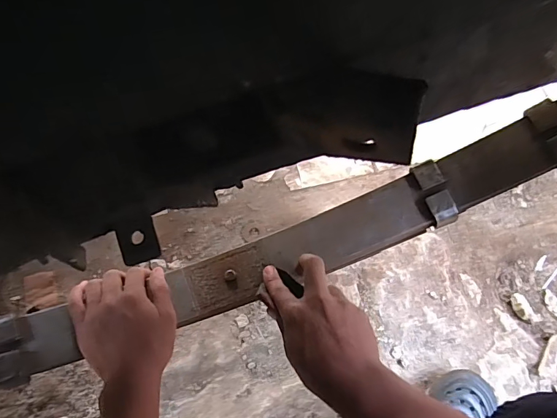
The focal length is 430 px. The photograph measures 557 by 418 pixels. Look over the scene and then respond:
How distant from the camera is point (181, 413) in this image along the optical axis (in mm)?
654

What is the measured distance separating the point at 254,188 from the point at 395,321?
1.164ft

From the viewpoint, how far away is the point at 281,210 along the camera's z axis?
808 millimetres

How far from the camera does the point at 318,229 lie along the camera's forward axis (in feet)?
1.725

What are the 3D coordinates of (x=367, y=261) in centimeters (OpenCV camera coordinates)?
(15.6, 9.7, 76.8)

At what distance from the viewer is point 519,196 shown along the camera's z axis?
0.877m

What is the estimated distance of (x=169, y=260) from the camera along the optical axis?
0.755 meters

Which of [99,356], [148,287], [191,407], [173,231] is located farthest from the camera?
[173,231]

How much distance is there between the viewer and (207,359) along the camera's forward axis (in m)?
0.679

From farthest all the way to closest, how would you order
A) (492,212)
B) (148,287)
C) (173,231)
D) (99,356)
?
(492,212), (173,231), (148,287), (99,356)

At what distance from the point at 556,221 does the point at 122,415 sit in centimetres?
84.4

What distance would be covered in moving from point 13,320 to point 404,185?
462 millimetres

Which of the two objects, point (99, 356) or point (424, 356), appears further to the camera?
point (424, 356)

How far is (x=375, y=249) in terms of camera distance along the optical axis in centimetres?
51.0

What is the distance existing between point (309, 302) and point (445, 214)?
0.193 meters

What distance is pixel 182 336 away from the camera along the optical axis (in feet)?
2.257

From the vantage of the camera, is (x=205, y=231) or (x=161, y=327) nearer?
(x=161, y=327)

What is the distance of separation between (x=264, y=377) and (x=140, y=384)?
0.328 m

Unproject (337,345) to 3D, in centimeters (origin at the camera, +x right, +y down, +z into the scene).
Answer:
(5.4, 12.7, 38.6)

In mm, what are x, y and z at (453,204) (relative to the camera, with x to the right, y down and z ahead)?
(192, -2, 489)

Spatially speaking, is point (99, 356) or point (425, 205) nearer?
point (99, 356)

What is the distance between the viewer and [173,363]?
677 millimetres
